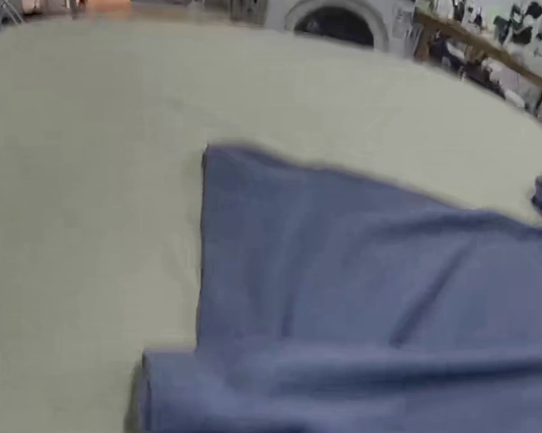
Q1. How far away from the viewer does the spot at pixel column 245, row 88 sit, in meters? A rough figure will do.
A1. Close to 0.48 meters.

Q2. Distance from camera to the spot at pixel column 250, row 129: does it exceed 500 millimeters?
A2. No.

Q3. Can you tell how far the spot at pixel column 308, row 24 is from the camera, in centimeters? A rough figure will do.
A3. It's about 143 centimeters away.

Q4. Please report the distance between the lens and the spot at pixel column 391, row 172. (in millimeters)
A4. The spot at pixel column 391, row 172 sits about 385 millimeters away.

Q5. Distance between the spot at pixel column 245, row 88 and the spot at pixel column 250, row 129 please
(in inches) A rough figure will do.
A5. Roughly 5 inches.

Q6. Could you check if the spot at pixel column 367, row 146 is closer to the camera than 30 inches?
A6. Yes.

